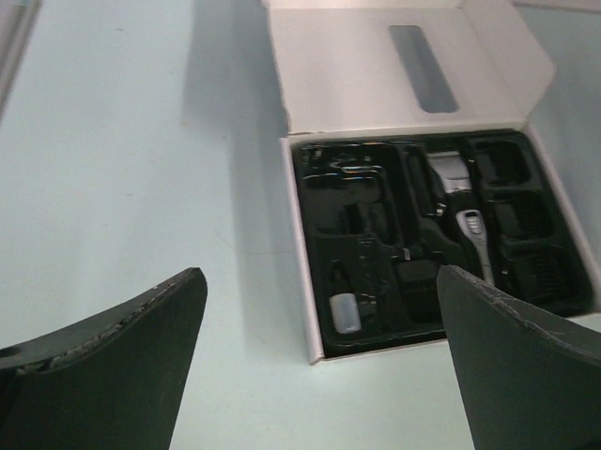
(1) Turning the image 90 degrees clockwise, in which half would the silver-and-black clipper located at 465,202 land, top or bottom?
Solution: Bottom
(2) If the wrist camera were remounted upside down, on which side of the gripper would the silver-and-black clipper located at 465,202 show up in its photos, left or right?
Solution: Left
(3) Treating the picture as a map oriented with north at the top, which is further south: the box lid located at 346,75 or the silver-and-black clipper located at 465,202?
Solution: The silver-and-black clipper
